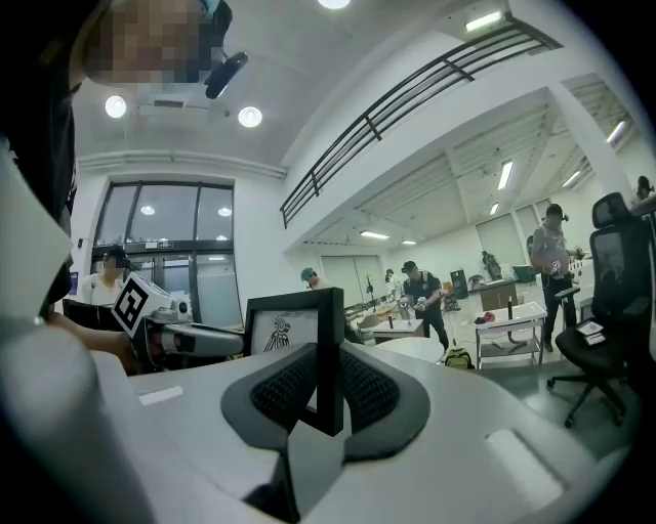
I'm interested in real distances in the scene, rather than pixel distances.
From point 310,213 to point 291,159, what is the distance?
91.93 inches

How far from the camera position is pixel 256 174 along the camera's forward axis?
12.926 feet

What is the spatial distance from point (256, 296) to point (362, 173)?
3253mm

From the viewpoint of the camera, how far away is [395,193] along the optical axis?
2699mm

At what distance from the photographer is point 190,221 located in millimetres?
2911

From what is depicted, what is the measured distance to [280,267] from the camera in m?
3.913

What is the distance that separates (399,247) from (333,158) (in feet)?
15.902

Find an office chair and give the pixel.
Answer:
(605, 298)

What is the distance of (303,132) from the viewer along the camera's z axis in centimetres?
312.3

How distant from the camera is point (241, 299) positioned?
3.165 meters

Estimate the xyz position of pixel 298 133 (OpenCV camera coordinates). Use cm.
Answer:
(-72.3, -334.3, 318.2)

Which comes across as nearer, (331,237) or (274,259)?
(274,259)

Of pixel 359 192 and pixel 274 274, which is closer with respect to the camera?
pixel 359 192

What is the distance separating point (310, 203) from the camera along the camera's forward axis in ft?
10.420

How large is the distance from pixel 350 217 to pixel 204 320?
3850 mm

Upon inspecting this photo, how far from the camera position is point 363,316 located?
4.863m

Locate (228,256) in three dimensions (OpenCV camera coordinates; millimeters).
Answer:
(-2405, -217, 3370)

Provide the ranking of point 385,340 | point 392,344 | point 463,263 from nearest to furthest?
point 392,344
point 385,340
point 463,263
